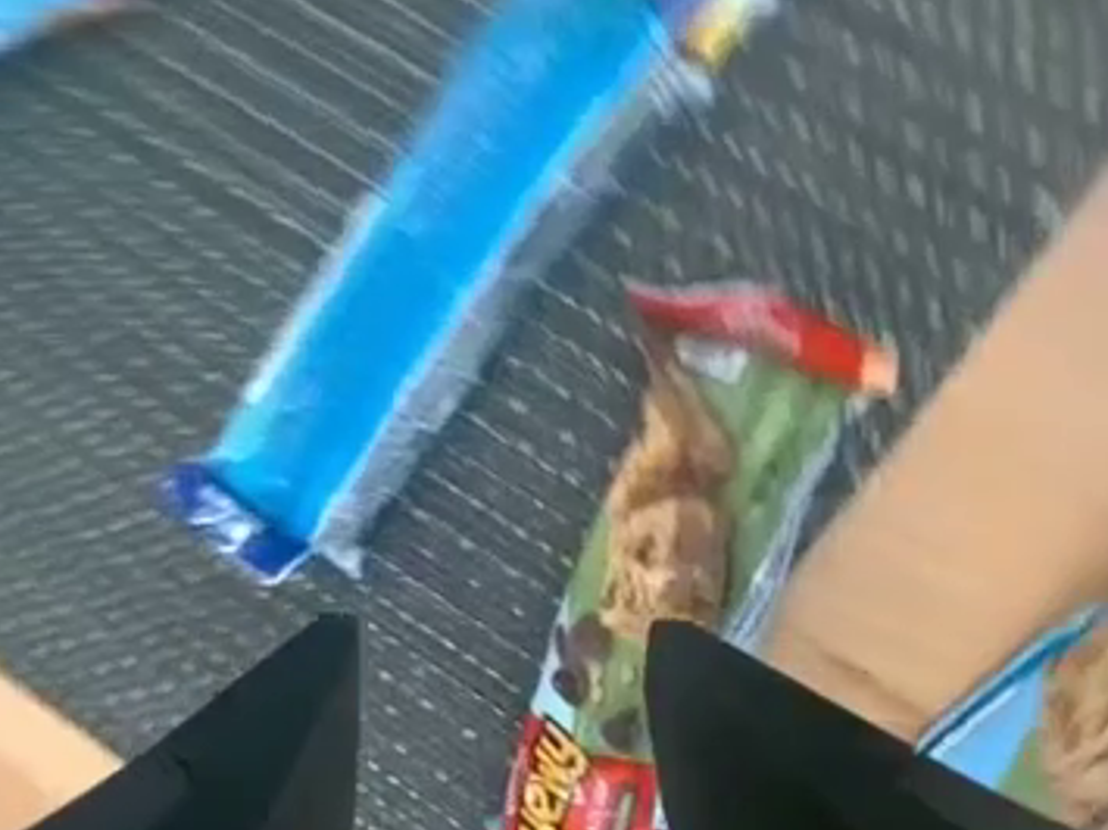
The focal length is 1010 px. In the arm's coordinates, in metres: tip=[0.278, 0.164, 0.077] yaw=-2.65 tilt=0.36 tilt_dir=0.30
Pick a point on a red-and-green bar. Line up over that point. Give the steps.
Red-and-green bar: at (672, 597)
Where the gripper would land: (621, 475)
Offset right in the image ≈ 0.011 m
Offset up in the image ≈ -0.020 m
Image right, in the arm's axes = (cos(yaw), sin(yaw)) = (cos(-2.65), sin(-2.65)) = (-0.882, -0.472)
Image up, in the arm's axes = (-sin(yaw), cos(yaw)) = (0.472, -0.882)
Move = offset right × image right + offset up × image up = 0.011 × (-0.882, -0.472) + (-0.020) × (0.472, -0.882) = (-0.019, 0.012) m
Target = tip + move = (0.278, 0.164) + (-0.019, 0.012) = (0.259, 0.176) m
Distance to move = √((-0.019)² + 0.012²) = 0.022 m
Lined up already (within 0.02 m)? 0.022 ≥ 0.02, so no
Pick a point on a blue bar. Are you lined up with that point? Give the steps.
Blue bar: at (451, 266)
Where the gripper would land: (621, 475)
Offset right in the image ≈ -0.034 m
Offset up in the image ≈ 0.033 m
Image right, in the arm's axes = (cos(yaw), sin(yaw)) = (cos(-2.65), sin(-2.65)) = (-0.882, -0.472)
Image up, in the arm's axes = (-sin(yaw), cos(yaw)) = (0.472, -0.882)
Move = offset right × image right + offset up × image up = -0.034 × (-0.882, -0.472) + 0.033 × (0.472, -0.882) = (0.046, -0.013) m
Target = tip + move = (0.278, 0.164) + (0.046, -0.013) = (0.324, 0.151) m
Distance to move = √(0.046² + (-0.013)²) = 0.048 m
Lined up (within 0.02 m)? 0.048 ≥ 0.02, so no
